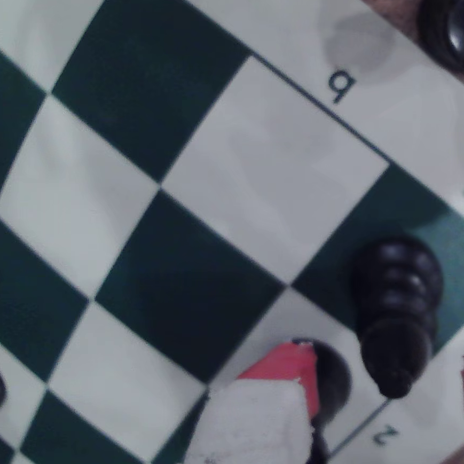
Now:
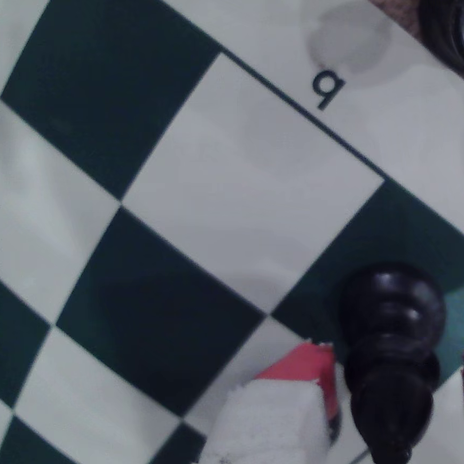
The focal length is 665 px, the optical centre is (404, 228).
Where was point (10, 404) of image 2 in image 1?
[45, 379]
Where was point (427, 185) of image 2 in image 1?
[425, 168]
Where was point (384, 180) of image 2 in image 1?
[389, 164]
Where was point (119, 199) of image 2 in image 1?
[159, 183]
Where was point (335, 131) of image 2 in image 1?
[347, 122]
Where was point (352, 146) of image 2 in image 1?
[361, 135]
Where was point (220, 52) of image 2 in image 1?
[250, 55]
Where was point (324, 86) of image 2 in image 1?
[338, 84]
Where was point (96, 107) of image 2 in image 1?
[140, 102]
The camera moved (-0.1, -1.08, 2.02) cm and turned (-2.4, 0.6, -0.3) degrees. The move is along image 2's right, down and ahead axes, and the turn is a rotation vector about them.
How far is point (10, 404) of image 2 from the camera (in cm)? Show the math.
Same point in image 1: (45, 379)
Lens distortion: too large to triangulate
Depth by eye ≈ 13.9 cm
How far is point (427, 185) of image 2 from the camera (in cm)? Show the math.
Same point in image 1: (425, 168)
Lens distortion: small
Corrected for the turn = (425, 168) rotated by (2.4, -0.6, 0.3) degrees = (419, 140)
Disparity in y = 140 − 185 = -45 px
Pixels from centre = 140 − 228 = -88 px
Depth = (focal length × move down − pixels from centre × move ahead) ÷ disparity = (665 × (-1.08) − (-88) × 2.02) ÷ (-45) = (-718.2 − (-177.76)) ÷ (-45) = -540.44 ÷ (-45) = 12.0 cm
